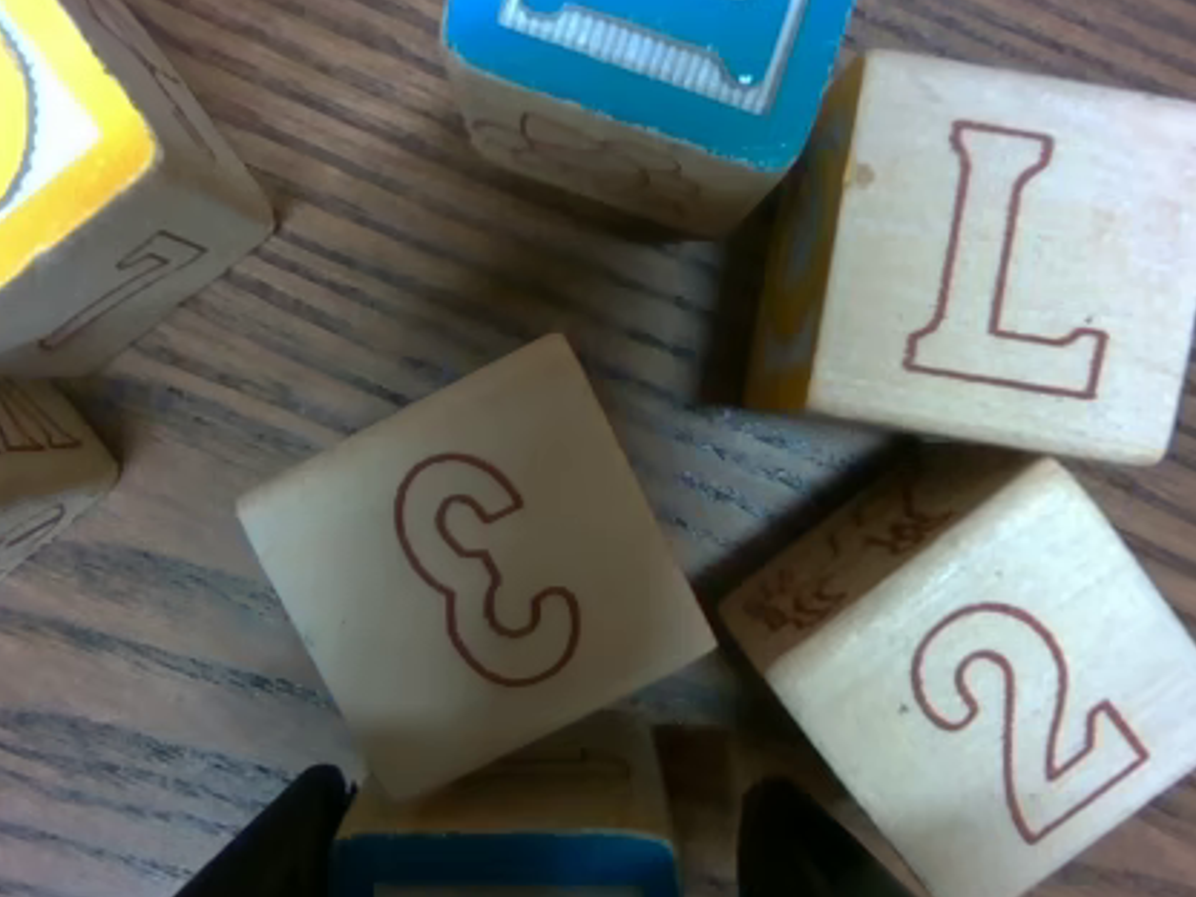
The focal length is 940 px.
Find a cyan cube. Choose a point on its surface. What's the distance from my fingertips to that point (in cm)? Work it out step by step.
Where the fingertips would meet: at (570, 821), depth: about 9.5 cm
Cyan cube: at (642, 70), depth: about 7.2 cm
Forward = object depth - fingertip depth = 7.2 - 9.5 = -2.3 cm
Right of the fingertips: about 0.6 cm
Down from the fingertips: about -6.7 cm
Distance = sqrt(forward^2 + right^2 + down^2) = sqrt((-2.3)^2 + 0.6^2 + (-6.7)^2) = 7.1 cm
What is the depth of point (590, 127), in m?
0.076
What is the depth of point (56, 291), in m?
0.080
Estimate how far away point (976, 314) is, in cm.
7.4
